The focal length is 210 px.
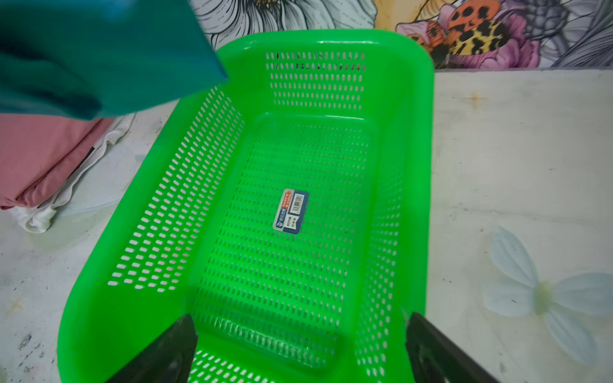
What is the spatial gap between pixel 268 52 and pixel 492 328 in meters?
0.377

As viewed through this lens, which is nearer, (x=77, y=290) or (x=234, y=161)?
(x=77, y=290)

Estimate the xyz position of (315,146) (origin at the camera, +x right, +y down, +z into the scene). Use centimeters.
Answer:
(2.1, -7.5, 31.2)

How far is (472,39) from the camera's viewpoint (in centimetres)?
31.2

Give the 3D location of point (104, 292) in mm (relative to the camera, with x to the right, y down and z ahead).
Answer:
(-168, 72, 184)

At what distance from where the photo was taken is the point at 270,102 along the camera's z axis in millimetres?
338

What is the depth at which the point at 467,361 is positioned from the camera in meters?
0.064

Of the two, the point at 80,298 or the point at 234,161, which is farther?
the point at 234,161

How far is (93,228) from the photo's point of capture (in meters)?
0.328

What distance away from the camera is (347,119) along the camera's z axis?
0.316 meters

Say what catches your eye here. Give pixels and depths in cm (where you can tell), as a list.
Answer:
- small sticker (291, 211): 27.9 cm
- folded salmon-pink t-shirt (43, 152)
- green basket (331, 36)

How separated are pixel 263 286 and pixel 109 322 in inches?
5.38

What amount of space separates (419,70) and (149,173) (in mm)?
283

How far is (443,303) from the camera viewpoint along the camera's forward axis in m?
0.213

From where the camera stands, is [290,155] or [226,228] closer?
[226,228]

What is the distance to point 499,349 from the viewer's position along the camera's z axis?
19.2cm

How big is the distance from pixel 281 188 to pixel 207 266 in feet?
0.435

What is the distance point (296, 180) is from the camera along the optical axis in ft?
0.969
